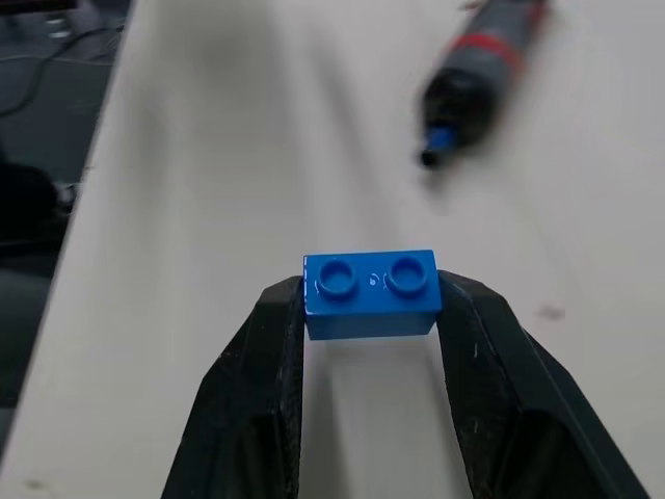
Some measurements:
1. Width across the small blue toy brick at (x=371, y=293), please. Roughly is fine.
Close to 0.02 m.
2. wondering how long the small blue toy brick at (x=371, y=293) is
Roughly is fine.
close to 0.03 m
